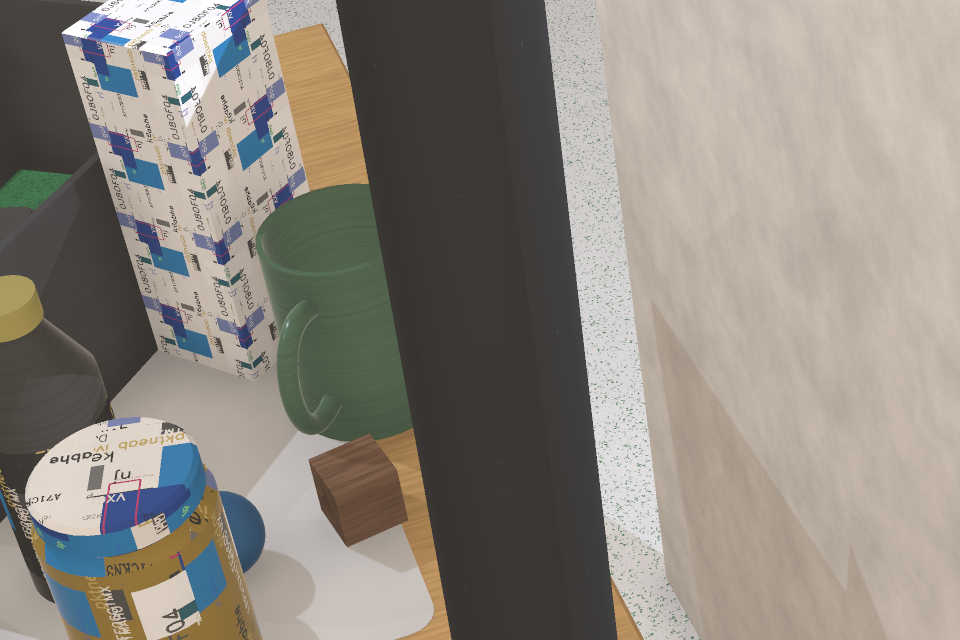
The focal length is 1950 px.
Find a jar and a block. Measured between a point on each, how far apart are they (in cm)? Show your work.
Jar: pixel (137, 537), depth ≈ 70.9 cm
Block: pixel (358, 489), depth ≈ 87.1 cm
Gap across the image ≈ 7.0 cm
Depth gap = 87.1 − 70.9 = 16.2 cm
Distance = √(gap across the image² + depth gap²) = √(7.0² + 16.2²) = 17.6 cm
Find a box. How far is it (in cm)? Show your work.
Position in the image: (193, 163)
Edges: (115, 206), (302, 162)
Apparent span = √((302 − 115)² + (206 − 162)²) = 192 px
True span ≈ 9.5 cm
Depth = focal length × true span ÷ apparent span = 1950 × 9.5 ÷ 192 = 96.5 cm
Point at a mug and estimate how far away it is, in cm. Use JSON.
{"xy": [333, 316], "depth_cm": 89.9}
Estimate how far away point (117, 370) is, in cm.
100.0
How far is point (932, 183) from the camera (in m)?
0.882
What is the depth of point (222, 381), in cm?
99.9
